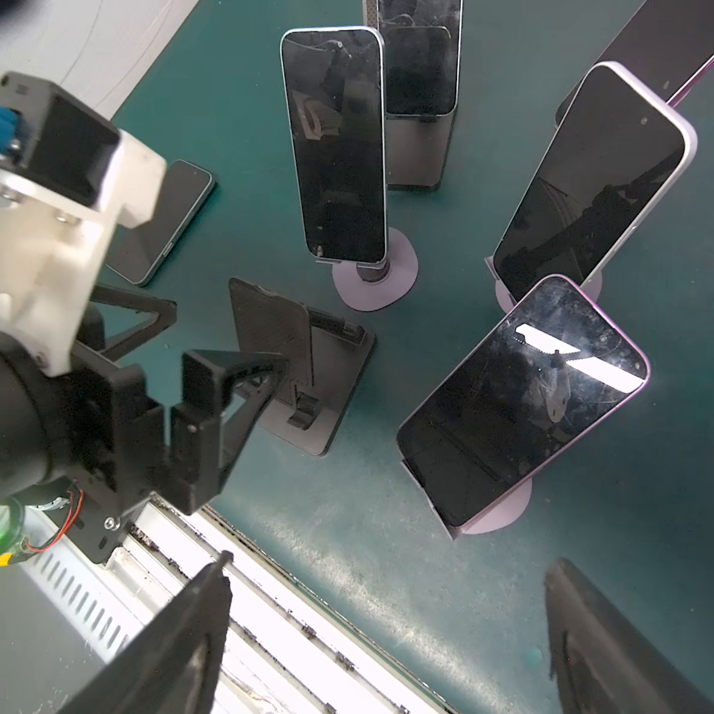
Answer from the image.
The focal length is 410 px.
1. Set the gripper width for the phone located at (623, 147): how wide is it (millimeters)? Digits only.
69
2. What's the physical length of the phone located at (623, 147) (millimeters)? Digits only.
140
3. How far back from the lens is the phone located at (623, 147) (millimeters)? Digits only.
209
4. Now find how far the phone located at (623, 147) is from the dark stand located at (324, 344). In millimeters, please. Digits only.
264
